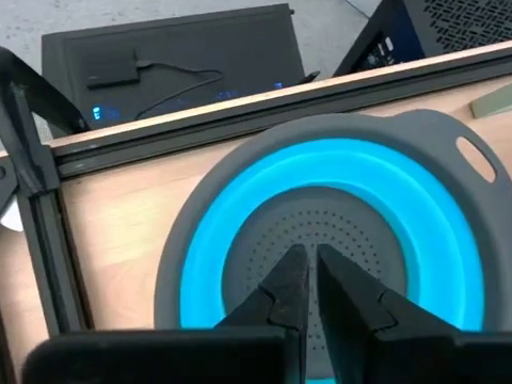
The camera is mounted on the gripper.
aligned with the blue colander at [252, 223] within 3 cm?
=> No.
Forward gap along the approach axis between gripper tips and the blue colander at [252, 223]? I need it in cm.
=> 13.1
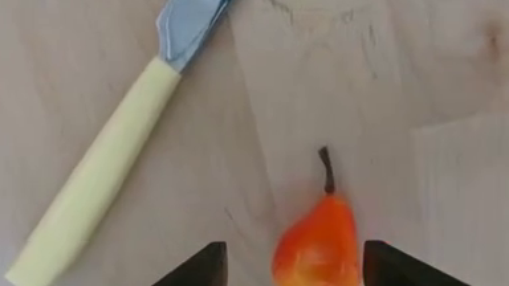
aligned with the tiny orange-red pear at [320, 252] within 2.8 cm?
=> Yes.
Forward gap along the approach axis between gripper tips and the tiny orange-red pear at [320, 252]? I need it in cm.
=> 1.8
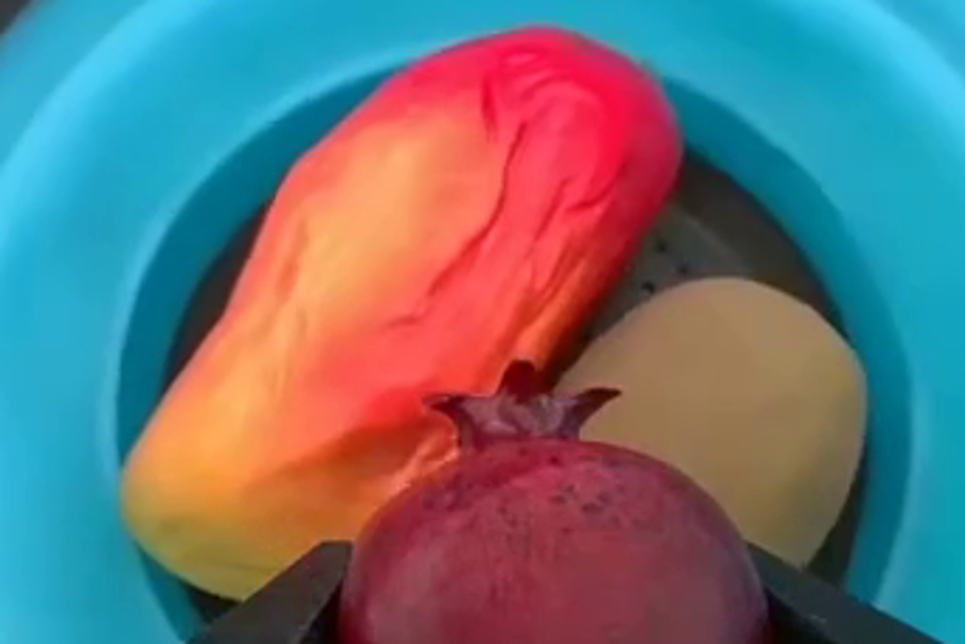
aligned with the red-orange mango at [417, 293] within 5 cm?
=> Yes.
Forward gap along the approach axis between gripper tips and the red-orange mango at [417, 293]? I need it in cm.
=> 3.9
